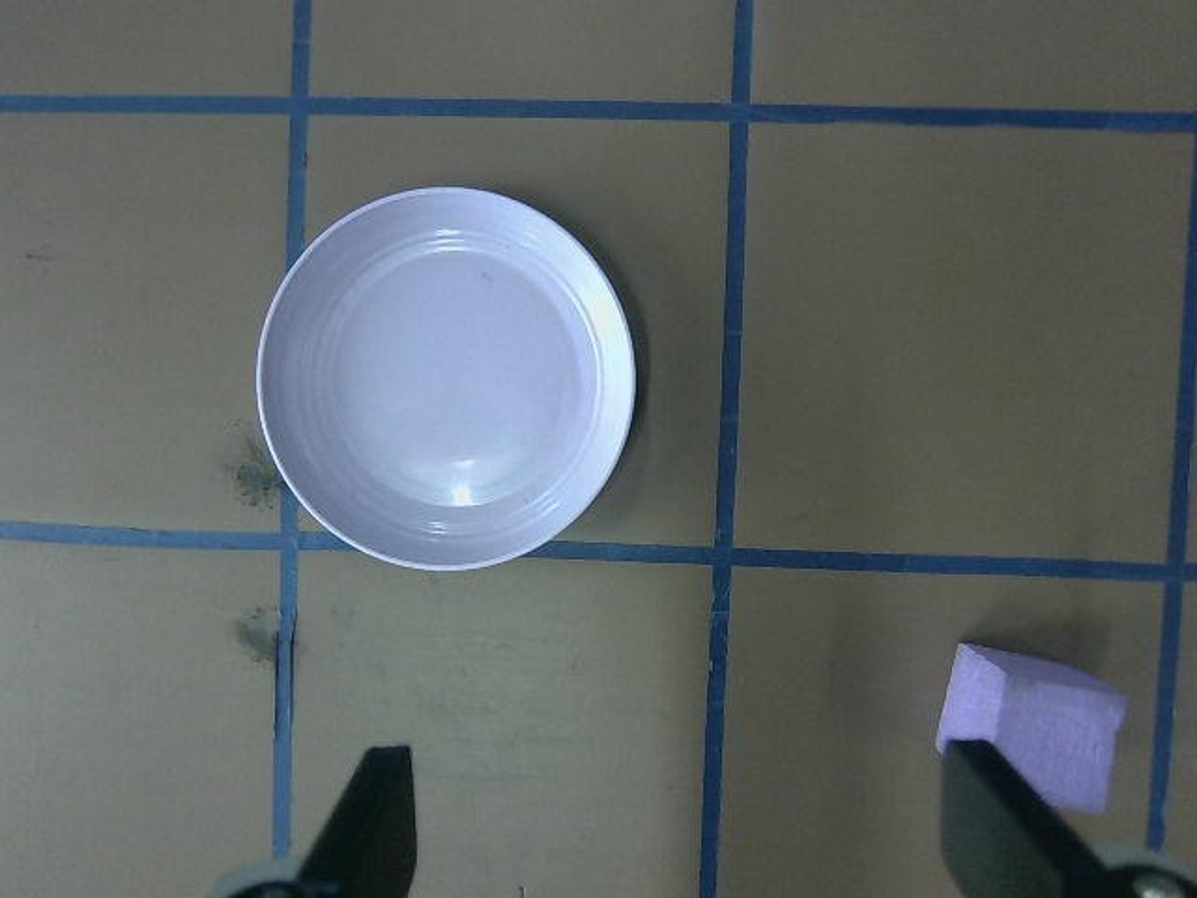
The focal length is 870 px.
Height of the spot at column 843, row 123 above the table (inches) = 0.0
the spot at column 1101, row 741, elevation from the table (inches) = 2.3
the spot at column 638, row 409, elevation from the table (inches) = 0.0
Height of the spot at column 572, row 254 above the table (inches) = 0.9
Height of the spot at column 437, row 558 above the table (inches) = 0.9
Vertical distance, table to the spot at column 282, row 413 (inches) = 1.0
